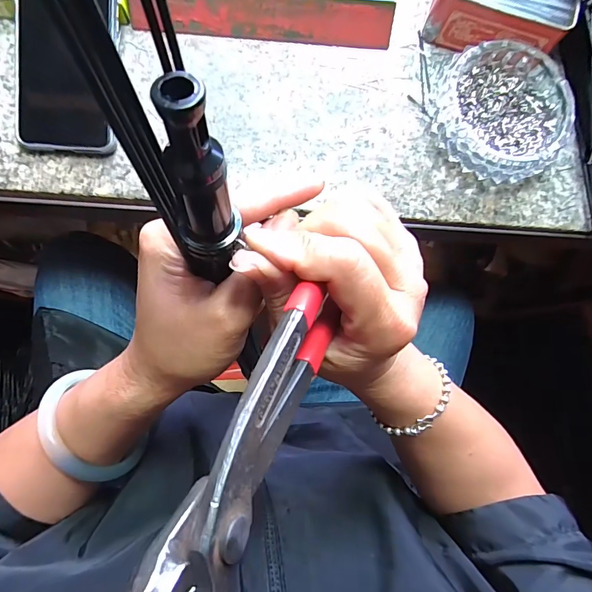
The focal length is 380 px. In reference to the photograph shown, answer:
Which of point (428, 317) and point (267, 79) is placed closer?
point (267, 79)

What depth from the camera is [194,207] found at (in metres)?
0.126

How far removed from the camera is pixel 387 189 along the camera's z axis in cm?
34.4

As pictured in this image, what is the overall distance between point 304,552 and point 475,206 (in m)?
0.310

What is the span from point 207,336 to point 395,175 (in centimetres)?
25.6

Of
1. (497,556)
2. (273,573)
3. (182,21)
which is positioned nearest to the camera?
(273,573)

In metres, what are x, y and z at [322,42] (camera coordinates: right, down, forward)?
(0.025, -0.233, 0.354)

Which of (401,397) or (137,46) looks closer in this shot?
(401,397)

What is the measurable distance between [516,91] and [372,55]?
0.448 feet

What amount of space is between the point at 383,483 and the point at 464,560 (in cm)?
6.5

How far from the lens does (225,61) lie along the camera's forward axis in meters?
0.344

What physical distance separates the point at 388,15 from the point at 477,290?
0.868 m

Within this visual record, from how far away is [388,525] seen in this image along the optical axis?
238 mm

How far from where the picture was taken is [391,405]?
22.0 cm

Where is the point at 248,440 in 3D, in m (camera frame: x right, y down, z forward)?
(-0.012, 0.038, 0.099)

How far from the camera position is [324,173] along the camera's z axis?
1.106ft

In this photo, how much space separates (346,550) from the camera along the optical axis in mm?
232

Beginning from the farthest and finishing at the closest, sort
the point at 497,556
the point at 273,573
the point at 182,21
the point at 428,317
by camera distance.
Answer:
1. the point at 428,317
2. the point at 182,21
3. the point at 497,556
4. the point at 273,573

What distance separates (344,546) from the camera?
0.235 m

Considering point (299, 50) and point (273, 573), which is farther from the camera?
point (299, 50)

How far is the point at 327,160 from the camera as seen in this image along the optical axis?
340 mm

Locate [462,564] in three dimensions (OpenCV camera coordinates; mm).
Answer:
(105, 170, 240)

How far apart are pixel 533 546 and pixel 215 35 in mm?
460
